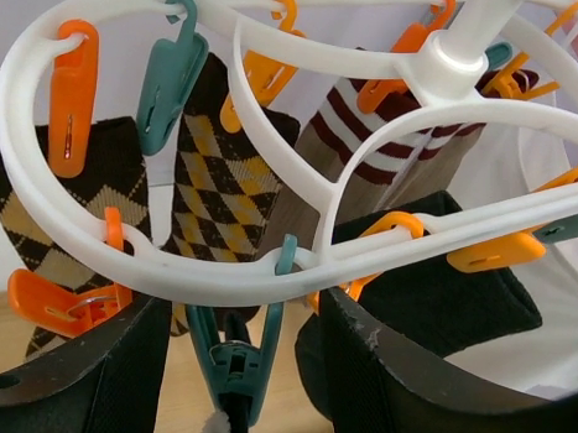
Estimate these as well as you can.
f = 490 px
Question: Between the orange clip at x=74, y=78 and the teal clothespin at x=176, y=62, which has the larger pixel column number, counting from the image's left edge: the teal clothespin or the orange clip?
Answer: the teal clothespin

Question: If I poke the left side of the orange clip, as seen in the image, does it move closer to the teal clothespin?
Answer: yes

